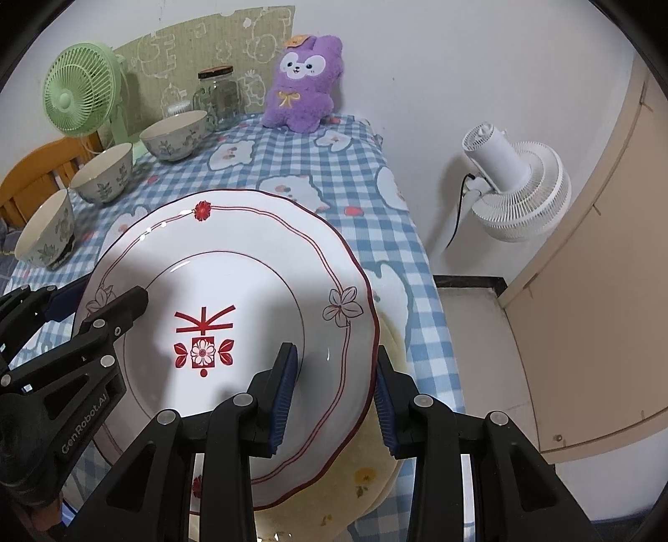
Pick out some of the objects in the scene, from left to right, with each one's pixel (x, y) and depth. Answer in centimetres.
1. floral ceramic bowl: [174, 138], 28.8 cm
2. glass jar: [217, 93], 35.3 cm
3. purple plush toy: [298, 97], 36.8 cm
4. white fan: [522, 191], 41.8 cm

